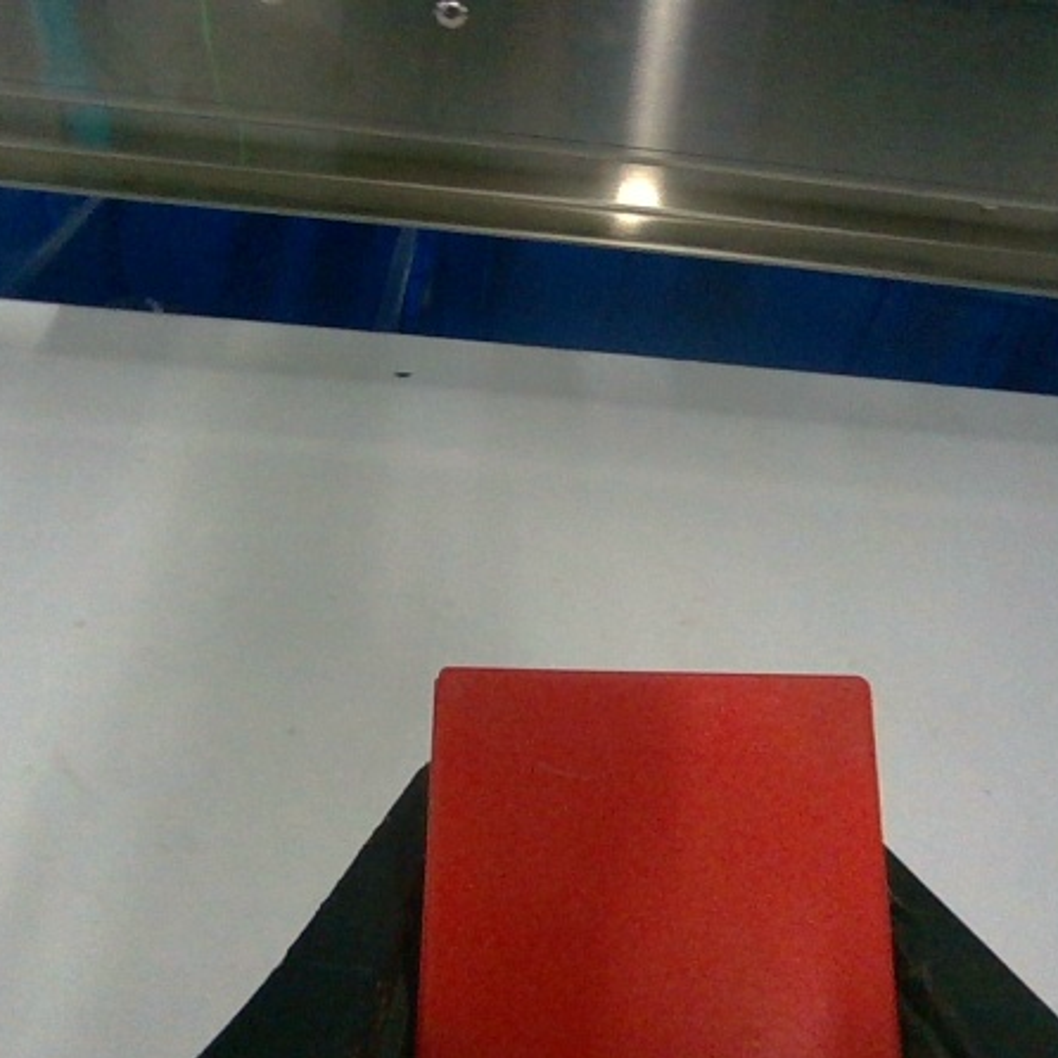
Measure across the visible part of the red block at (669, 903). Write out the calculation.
Real size ~ 3.6 cm
Endpoints: (425, 903), (886, 903)
Size in pixels = 886 - 425 = 461 px
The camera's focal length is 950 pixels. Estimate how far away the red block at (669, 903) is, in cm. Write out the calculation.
Distance from the camera = focal length * real size / size in pixels = 950 * 3.6 / 461 = 7.4 cm
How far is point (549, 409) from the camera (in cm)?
42.3
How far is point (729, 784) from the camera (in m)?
0.074
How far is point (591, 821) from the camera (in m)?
0.073
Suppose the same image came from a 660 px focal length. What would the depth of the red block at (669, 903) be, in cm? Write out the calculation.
Distance from the camera = focal length * real size / size in pixels = 660 * 3.6 / 461 = 5.2 cm
